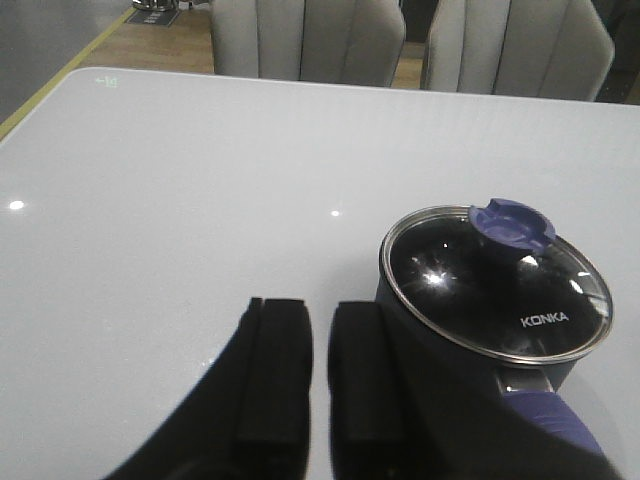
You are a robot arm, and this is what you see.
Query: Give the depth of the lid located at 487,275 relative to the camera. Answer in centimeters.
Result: 35.4
